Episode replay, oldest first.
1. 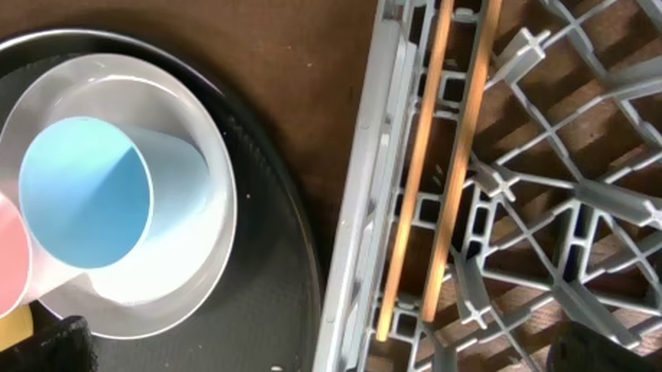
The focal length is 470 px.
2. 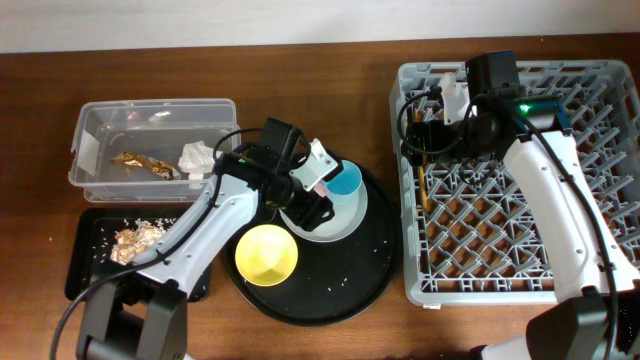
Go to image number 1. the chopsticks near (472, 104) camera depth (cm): 24.6
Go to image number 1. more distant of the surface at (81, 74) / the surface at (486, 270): surface at (81, 74)
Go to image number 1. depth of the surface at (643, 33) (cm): 24.3
